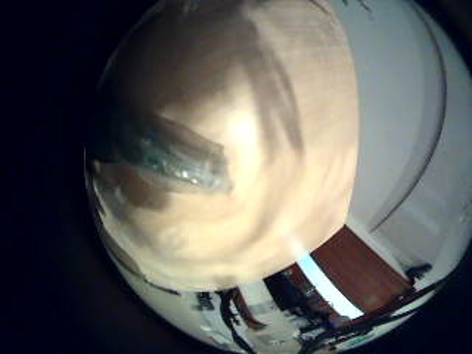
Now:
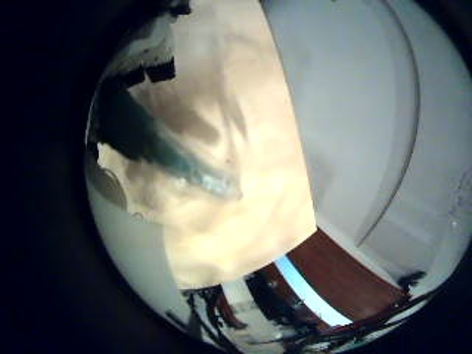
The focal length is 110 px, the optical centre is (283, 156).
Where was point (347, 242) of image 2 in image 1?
[362, 230]
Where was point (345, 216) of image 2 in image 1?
[360, 202]
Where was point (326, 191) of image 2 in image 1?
hidden
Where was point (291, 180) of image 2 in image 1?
[341, 181]
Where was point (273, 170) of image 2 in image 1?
[324, 170]
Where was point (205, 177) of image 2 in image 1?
moved
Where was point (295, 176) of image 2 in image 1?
[348, 174]
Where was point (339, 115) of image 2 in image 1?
[362, 93]
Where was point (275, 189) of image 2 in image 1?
[319, 199]
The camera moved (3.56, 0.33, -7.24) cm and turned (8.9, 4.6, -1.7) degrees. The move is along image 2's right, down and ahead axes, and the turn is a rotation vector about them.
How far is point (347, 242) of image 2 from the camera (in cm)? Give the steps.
Same point in image 1: (362, 230)
Lens distortion: too large to triangulate
Depth by eye ≈ 96.8 cm
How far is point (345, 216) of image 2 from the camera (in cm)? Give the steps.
Same point in image 1: (360, 202)
Lens distortion: too large to triangulate
Depth by eye ≈ 89.9 cm
